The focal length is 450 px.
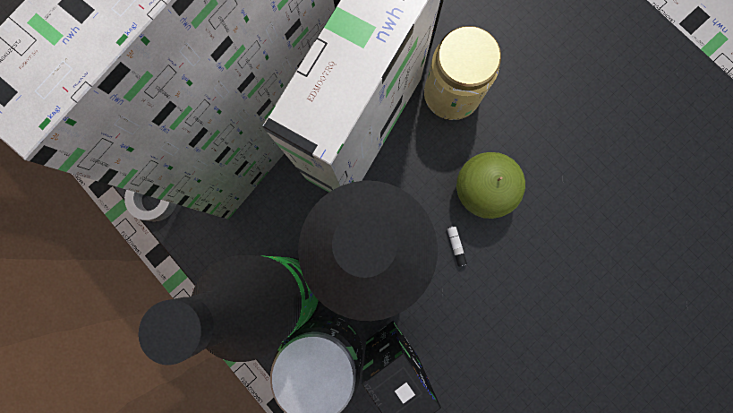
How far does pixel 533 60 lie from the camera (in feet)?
1.77

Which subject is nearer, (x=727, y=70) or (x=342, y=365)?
(x=342, y=365)

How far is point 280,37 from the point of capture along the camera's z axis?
34.3cm

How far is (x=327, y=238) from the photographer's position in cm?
24.4

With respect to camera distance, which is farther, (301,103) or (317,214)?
(301,103)

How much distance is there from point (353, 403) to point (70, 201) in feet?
3.18

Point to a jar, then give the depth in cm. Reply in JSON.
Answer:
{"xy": [317, 370], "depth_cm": 39.0}

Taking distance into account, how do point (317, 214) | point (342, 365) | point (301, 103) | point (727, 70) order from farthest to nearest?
point (727, 70)
point (342, 365)
point (301, 103)
point (317, 214)

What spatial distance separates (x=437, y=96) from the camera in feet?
1.58

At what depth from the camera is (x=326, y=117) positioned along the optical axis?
320 millimetres

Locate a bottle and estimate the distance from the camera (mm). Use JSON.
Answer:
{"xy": [368, 250], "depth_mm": 207}

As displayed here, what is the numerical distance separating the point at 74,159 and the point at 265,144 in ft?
0.74

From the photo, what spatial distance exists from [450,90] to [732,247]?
368mm

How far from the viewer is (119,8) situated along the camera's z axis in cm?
22.7

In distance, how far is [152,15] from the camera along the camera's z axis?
22.6cm

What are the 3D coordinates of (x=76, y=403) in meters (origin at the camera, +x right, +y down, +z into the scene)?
(-0.421, 0.286, 0.658)

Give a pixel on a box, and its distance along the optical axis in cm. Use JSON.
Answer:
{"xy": [356, 77], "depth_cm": 32.3}

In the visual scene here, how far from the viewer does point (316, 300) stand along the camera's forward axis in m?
0.46

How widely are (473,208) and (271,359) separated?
276mm

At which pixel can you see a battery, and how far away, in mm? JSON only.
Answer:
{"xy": [456, 246], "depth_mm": 505}

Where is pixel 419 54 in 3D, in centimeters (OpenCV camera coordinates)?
(5.0, -14.4, 42.5)
